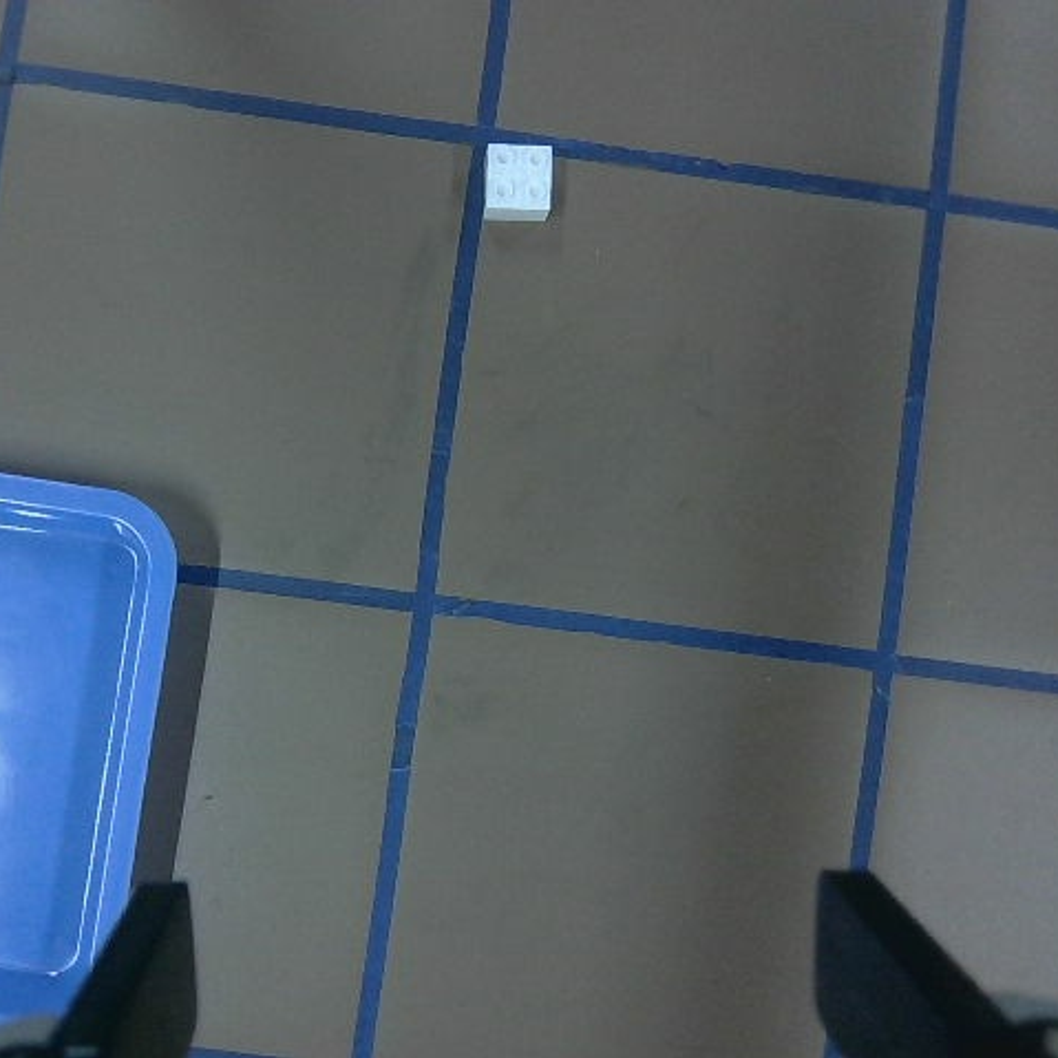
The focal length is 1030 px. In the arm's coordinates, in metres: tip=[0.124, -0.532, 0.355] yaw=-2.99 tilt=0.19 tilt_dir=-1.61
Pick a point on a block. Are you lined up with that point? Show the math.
Block: at (517, 166)
Where the gripper would land: (424, 701)
Gap right in the picture ≈ 0.050 m
Gap up in the picture ≈ 0.261 m
Picture right, in the arm's axes = (cos(yaw), sin(yaw)) = (cos(-2.99), sin(-2.99)) = (-0.989, -0.151)
Picture up, in the arm's axes = (-sin(yaw), cos(yaw)) = (0.151, -0.989)
Move = gap right · picture right + gap up · picture up = 0.050 · (-0.989, -0.151) + 0.261 · (0.151, -0.989) = (-0.010, -0.266) m
Goal = tip + move = (0.124, -0.532) + (-0.010, -0.266) = (0.114, -0.798) m
Length of the move = √((-0.010)² + (-0.266)²) = 0.266 m
Lined up (within 0.02 m)? 0.266 ≥ 0.02, so no
